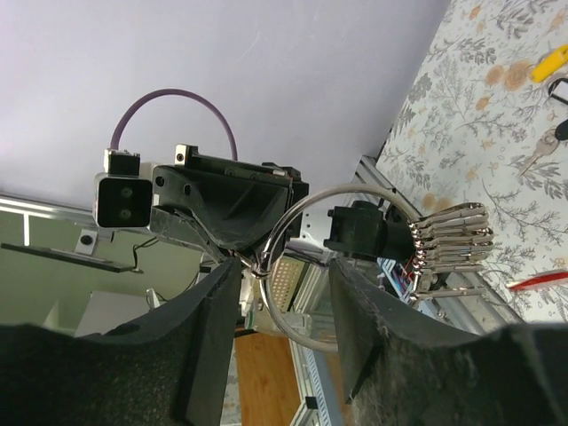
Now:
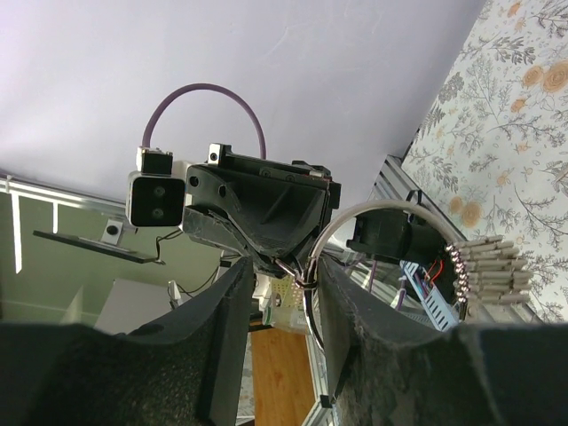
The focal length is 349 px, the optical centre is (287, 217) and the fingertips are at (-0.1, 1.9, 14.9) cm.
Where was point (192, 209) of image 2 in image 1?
[158, 209]
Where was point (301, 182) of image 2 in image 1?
[264, 180]
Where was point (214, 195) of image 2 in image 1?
[179, 194]
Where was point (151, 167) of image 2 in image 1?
[118, 168]
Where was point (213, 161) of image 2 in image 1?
[179, 161]
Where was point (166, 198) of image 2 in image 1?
[133, 199]
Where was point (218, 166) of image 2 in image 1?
[185, 166]
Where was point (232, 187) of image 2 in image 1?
[196, 186]
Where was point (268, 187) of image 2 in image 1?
[232, 186]
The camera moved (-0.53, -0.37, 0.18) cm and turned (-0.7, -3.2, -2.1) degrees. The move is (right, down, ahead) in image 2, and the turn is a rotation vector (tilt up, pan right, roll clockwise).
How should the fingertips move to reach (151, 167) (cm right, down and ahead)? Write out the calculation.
In image 1: (118, 168)
Lens distortion: small
Without the rotation = (118, 168) rotated by (0.7, 3.2, 2.1) degrees = (143, 159)
Disparity in x = 143 − 151 = -8 px, too small to triangulate
Depth ≈ 26.9 cm
Right of the camera = (x − centre x) × depth / focal length = (151 − 287) × 26.9 / 349 = -10.5 cm
Down from the camera = (y − centre y) × depth / focal length = (167 − 217) × 26.9 / 349 = -3.9 cm
From the fingertips = (right, down, depth) − fingertips = (-10.5, -3.9, 26.9) − (-0.1, 1.9, 14.9) = (-10.4, -5.8, 12.0) cm
Would closing now pinch that exact spot? no
